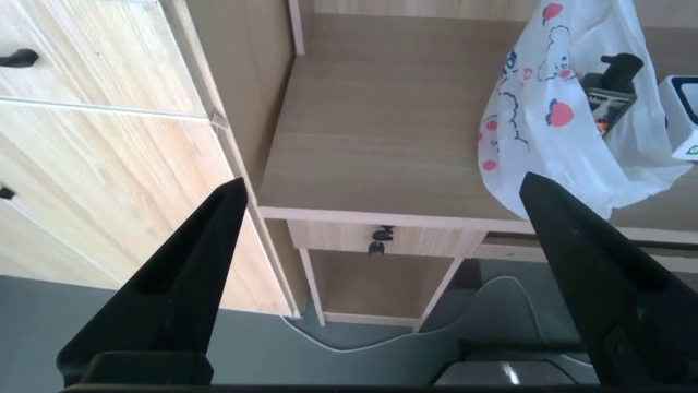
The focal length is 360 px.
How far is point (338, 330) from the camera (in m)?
1.094
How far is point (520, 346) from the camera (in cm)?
106.5
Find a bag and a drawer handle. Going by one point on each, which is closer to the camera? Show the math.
Bag: at (541, 138), depth ≈ 40.7 cm
Drawer handle: at (23, 59), depth ≈ 35.4 cm
Compare the depths: 35.4 < 40.7
Closer to the camera: drawer handle
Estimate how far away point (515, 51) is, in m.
0.466
